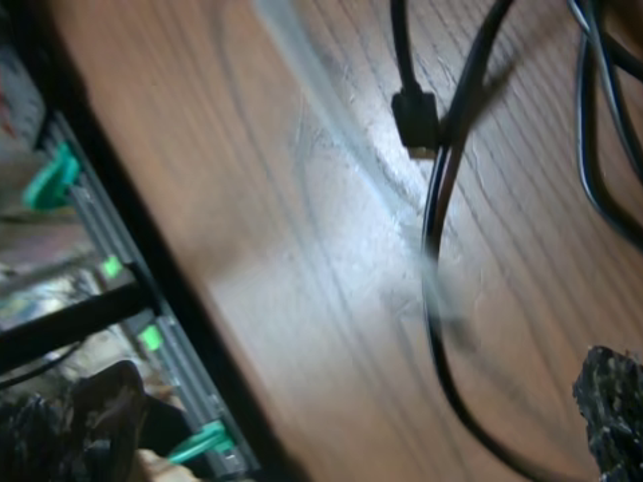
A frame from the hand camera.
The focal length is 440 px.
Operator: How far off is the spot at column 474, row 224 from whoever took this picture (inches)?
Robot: 7.0 in.
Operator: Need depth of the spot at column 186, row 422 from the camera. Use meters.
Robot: 0.349 m.
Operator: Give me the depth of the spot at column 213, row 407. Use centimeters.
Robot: 32.0 cm.
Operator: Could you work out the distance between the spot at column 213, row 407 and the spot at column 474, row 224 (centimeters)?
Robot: 23.8 cm.
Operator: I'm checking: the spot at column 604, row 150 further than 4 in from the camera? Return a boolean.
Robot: True
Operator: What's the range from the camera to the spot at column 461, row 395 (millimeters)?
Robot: 207 mm.
